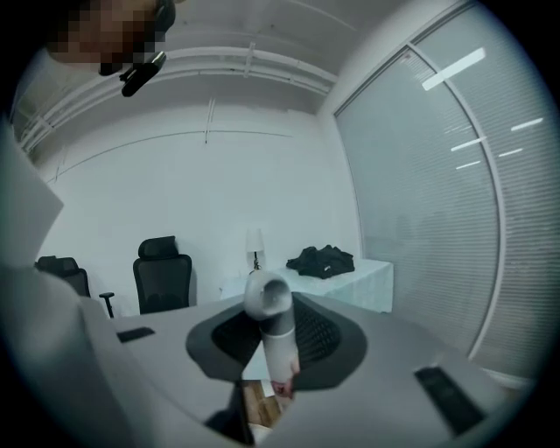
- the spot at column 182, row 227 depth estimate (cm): 94.5
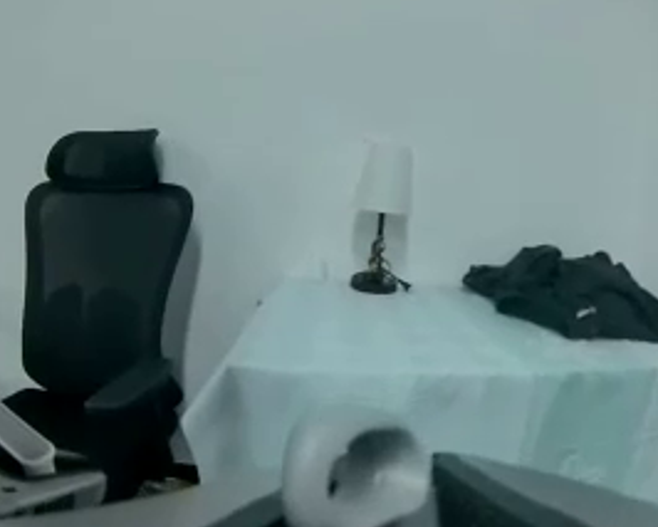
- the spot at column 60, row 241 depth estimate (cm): 95.9
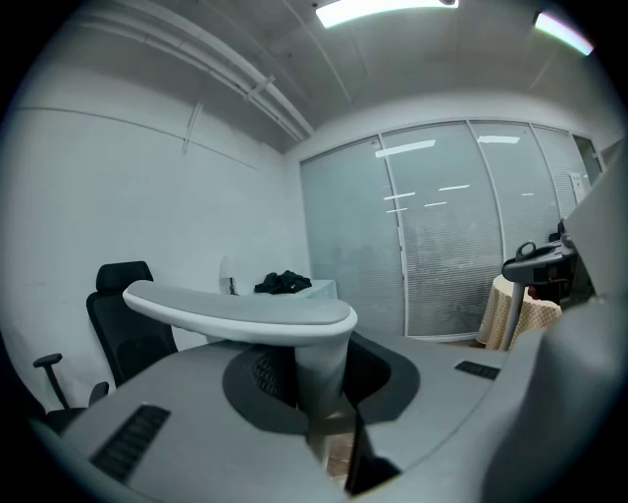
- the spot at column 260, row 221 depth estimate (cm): 157.0
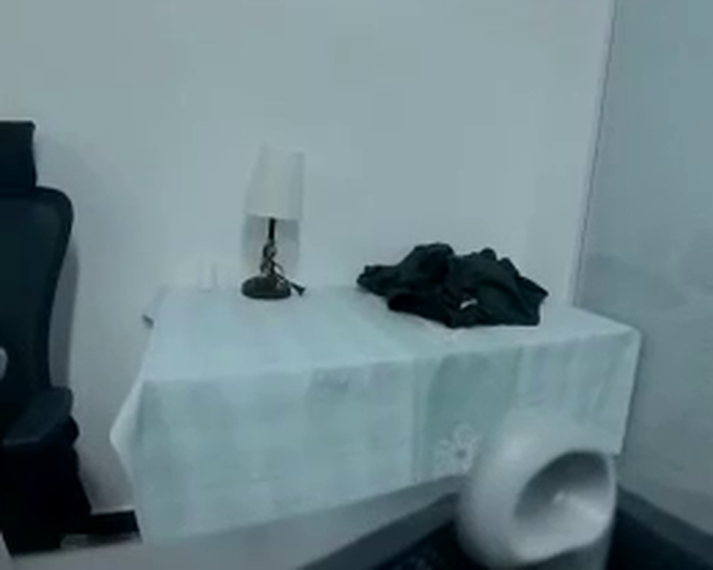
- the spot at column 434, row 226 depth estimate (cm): 140.1
